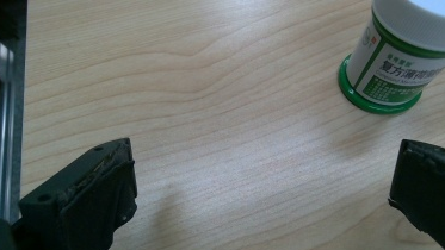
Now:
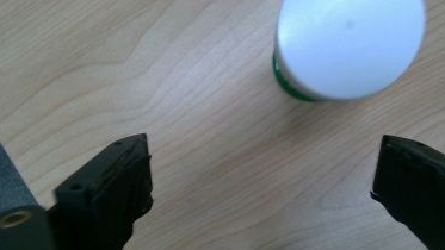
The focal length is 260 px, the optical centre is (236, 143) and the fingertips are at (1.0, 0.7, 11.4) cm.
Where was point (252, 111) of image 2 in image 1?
[314, 114]
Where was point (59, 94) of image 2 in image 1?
[114, 69]
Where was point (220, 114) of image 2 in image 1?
[279, 112]
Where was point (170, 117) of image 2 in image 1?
[224, 106]
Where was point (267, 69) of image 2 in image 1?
[333, 81]
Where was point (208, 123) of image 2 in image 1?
[264, 118]
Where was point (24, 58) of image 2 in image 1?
[98, 39]
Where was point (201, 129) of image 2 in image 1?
[255, 122]
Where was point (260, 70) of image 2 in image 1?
[326, 81]
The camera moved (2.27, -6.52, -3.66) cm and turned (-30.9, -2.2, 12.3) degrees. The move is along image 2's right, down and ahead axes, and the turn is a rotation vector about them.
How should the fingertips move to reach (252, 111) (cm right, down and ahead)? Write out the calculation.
Same point in image 1: (314, 114)
Lens distortion: small
Without the rotation = (314, 114) rotated by (30.9, 2.2, -12.3) degrees = (320, -80)
Disparity in y = -80 - 111 = -191 px
Pixels from centre = -80 - 143 = -223 px
Depth = (focal length * move down - pixels from centre * move ahead) / disparity = (260 * (-6.52) - (-223) * (-3.66)) / (-191) = (-1695.2 - 816.18) / (-191) = -2511.38 / (-191) = 13.1 cm
Right of the camera = (x - centre x) * depth / focal length = (252 - 236) * 13.1 / 260 = 0.8 cm
Down from the camera = (y - centre y) * depth / focal length = (111 - 143) * 13.1 / 260 = -1.6 cm
From the fingertips = (right, down, depth) - fingertips = (0.8, -1.6, 13.1) - (1.0, 0.7, 11.4) = (-0.2, -2.3, 1.7) cm
Is that point where the fingertips would close? no
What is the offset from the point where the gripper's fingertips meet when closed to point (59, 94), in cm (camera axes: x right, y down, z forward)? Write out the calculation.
Same point in image 1: (114, 69)
Lens distortion: small
Without the rotation = (114, 69) rotated by (30.9, 2.2, -12.3) degrees = (51, -84)
Disparity in y = -84 - 94 = -178 px
Pixels from centre = -84 - 143 = -227 px
Depth = (focal length * move down - pixels from centre * move ahead) / disparity = (260 * (-6.52) - (-227) * (-3.66)) / (-178) = (-1695.2 - 830.82) / (-178) = -2526.02 / (-178) = 14.2 cm
Right of the camera = (x - centre x) * depth / focal length = (59 - 236) * 14.2 / 260 = -9.7 cm
Down from the camera = (y - centre y) * depth / focal length = (94 - 143) * 14.2 / 260 = -2.7 cm
From the fingertips = (right, down, depth) - fingertips = (-9.7, -2.7, 14.2) - (1.0, 0.7, 11.4) = (-10.7, -3.4, 2.8) cm
Is that point where the fingertips would close? no
